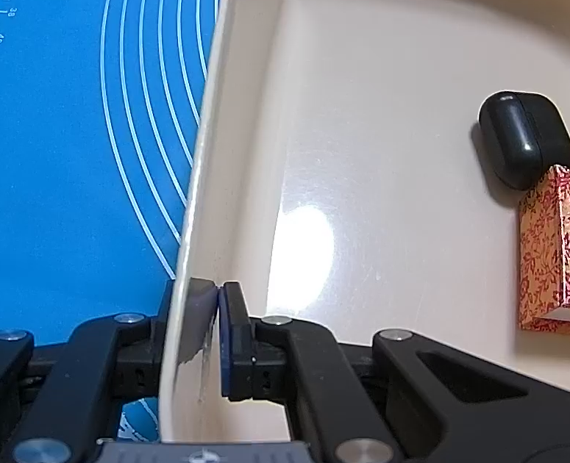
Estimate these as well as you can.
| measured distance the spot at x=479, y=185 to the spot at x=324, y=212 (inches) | 3.0 |
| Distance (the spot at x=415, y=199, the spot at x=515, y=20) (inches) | 5.7 |
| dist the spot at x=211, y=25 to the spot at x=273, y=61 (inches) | 1.8 |
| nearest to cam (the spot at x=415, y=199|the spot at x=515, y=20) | spot at x=415, y=199 |
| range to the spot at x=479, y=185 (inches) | 9.6 |
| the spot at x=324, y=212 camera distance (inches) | 9.1 |
